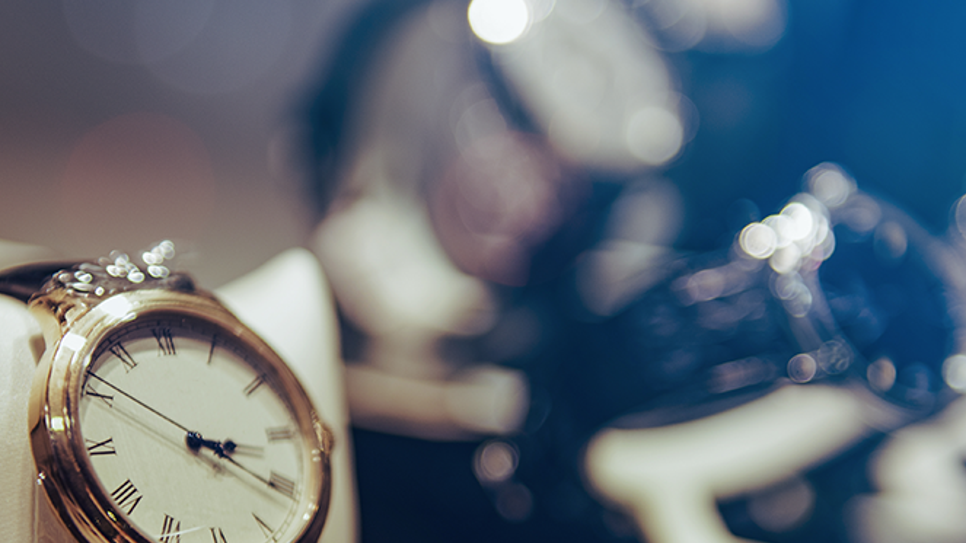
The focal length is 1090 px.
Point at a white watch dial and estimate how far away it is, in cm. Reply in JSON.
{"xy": [194, 440], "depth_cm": 13.1}
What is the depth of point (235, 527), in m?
0.13
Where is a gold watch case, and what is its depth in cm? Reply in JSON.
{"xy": [96, 501], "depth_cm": 11.9}
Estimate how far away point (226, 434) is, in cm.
13.4
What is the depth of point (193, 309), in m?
0.14
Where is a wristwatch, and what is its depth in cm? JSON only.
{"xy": [175, 504], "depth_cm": 12.7}
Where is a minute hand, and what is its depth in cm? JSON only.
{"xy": [142, 403], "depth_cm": 12.9}
